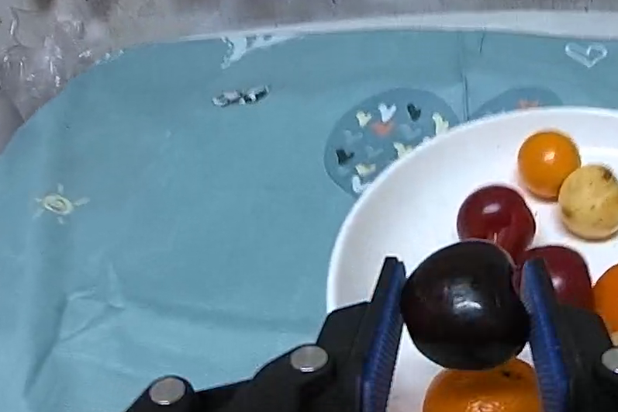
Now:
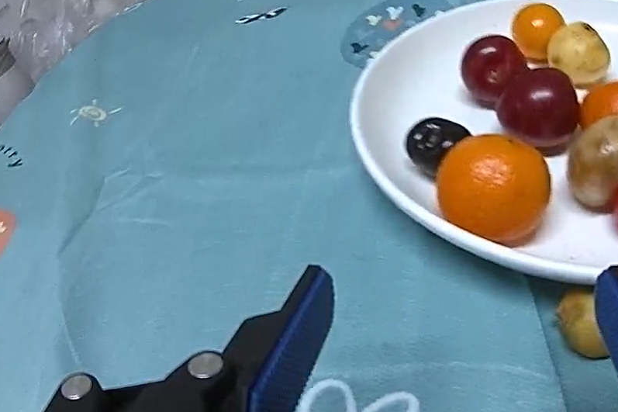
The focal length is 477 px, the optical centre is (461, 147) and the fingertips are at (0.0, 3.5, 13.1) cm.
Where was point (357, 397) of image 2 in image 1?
out of view
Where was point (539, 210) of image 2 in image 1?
out of view
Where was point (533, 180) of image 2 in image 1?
out of view
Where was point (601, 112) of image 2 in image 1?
[617, 307]
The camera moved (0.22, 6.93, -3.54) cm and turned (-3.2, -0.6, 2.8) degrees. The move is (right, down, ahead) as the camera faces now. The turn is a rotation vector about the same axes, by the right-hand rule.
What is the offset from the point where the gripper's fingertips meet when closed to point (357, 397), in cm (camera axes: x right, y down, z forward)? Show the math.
In image 1: out of view, so can't triangulate
Depth by eye: about 15.0 cm
Right of the camera: about -3.7 cm
Down from the camera: about 8.9 cm
From the fingertips = (right, down, depth) - fingertips = (-3.7, 8.9, 15.0) - (0.0, 3.5, 13.1) = (-3.7, 5.4, 1.9) cm
Would closing now pinch that exact spot? no
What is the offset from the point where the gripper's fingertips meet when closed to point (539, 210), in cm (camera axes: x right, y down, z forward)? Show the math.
In image 1: out of view, so can't triangulate
Depth by eye: about 18.0 cm
Right of the camera = (x - centre x) * depth / focal length = (539 - 461) * 18.0 / 477 = 2.9 cm
Down from the camera = (y - centre y) * depth / focal length = (210 - 147) * 18.0 / 477 = 2.4 cm
From the fingertips = (right, down, depth) - fingertips = (2.9, 2.4, 18.0) - (0.0, 3.5, 13.1) = (2.9, -1.1, 4.9) cm
Would closing now pinch that exact spot? no
